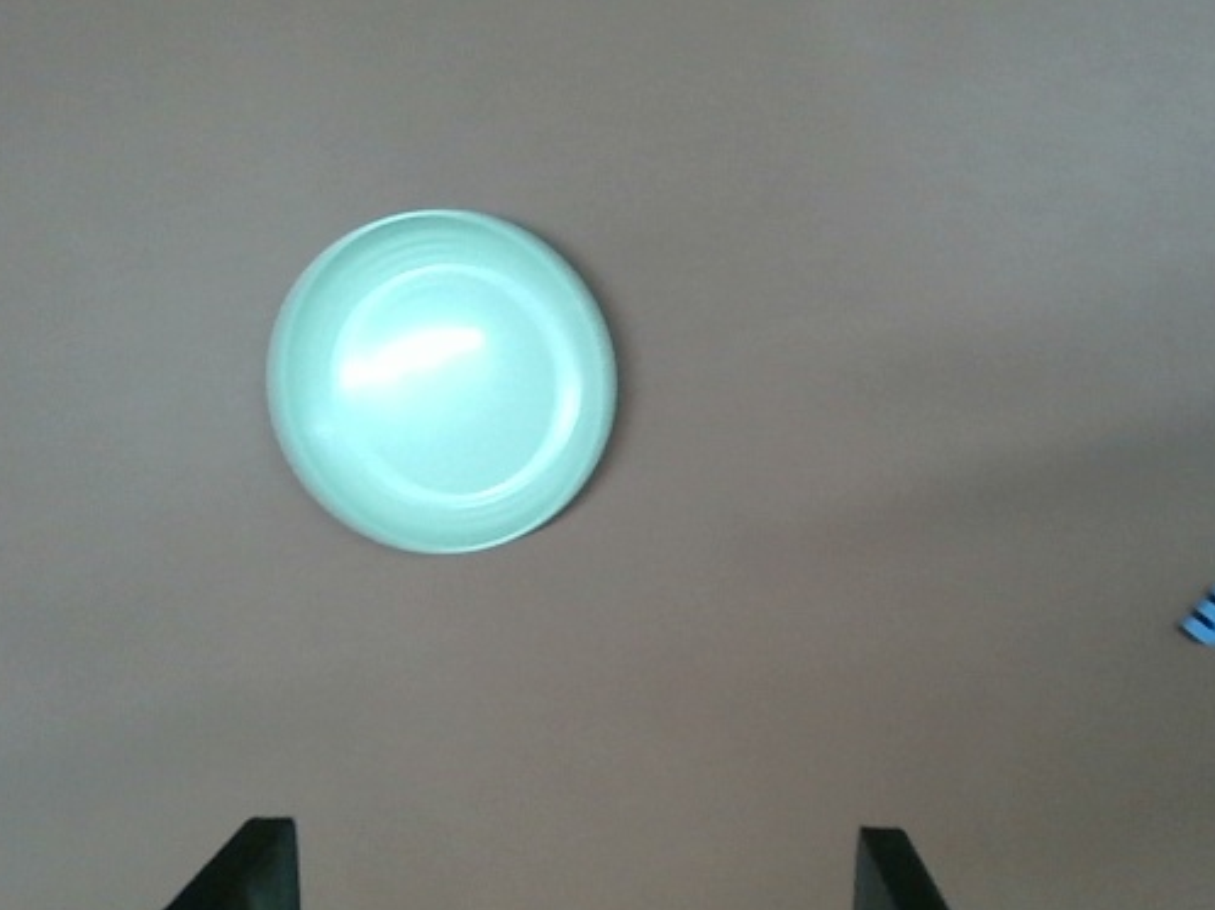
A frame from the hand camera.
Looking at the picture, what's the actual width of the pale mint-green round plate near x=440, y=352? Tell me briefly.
Something like 8.1 inches.
